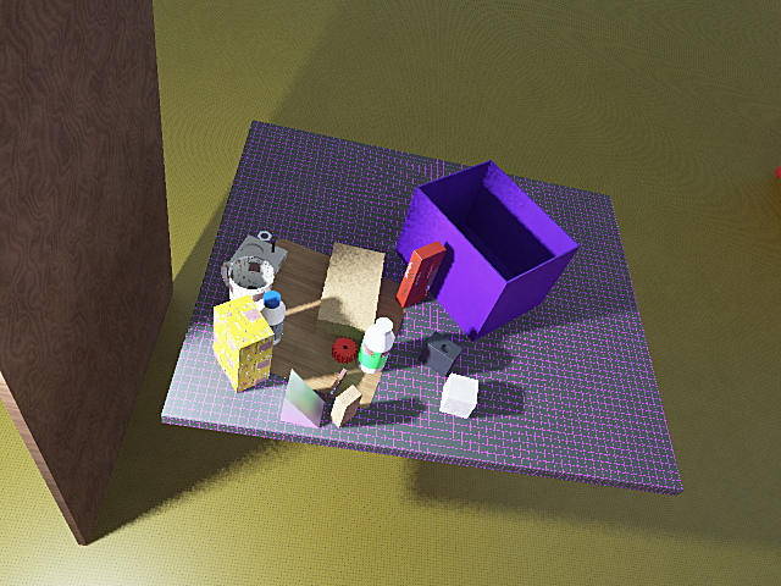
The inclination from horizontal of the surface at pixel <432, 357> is 90 deg.
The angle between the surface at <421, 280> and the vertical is 0 deg.
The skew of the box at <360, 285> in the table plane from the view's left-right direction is 84 deg.
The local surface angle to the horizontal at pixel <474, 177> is 90 deg.
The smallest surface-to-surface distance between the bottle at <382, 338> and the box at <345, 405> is 8 centimeters.
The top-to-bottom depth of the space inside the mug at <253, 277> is 9 centimeters.
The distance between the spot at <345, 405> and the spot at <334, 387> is 8 centimeters.
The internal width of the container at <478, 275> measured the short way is 20 centimeters.
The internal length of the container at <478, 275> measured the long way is 26 centimeters.
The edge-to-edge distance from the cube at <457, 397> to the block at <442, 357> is 2 centimeters.
